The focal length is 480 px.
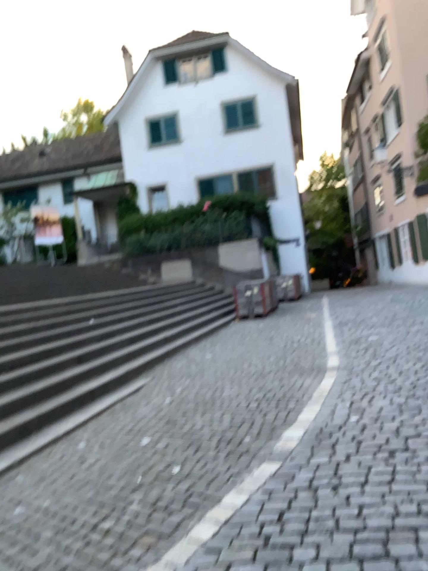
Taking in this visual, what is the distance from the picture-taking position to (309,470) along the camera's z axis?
10.3ft

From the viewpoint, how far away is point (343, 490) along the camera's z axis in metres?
2.80

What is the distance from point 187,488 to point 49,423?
196 centimetres

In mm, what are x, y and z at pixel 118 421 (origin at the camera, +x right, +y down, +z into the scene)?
(-925, 1387, 4680)

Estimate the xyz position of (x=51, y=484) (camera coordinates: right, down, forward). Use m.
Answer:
(-1.16, 1.46, 3.43)

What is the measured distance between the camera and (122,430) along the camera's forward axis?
442 cm

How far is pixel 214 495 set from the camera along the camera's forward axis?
300 centimetres

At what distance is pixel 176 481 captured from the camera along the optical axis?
3.28 meters

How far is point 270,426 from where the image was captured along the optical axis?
414 centimetres

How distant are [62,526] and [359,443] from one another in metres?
2.06

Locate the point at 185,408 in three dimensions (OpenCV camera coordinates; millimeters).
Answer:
(-288, 1326, 4938)

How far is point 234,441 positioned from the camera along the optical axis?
12.8ft

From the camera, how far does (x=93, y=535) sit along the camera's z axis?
8.82 ft

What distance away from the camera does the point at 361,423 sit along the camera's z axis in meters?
3.78
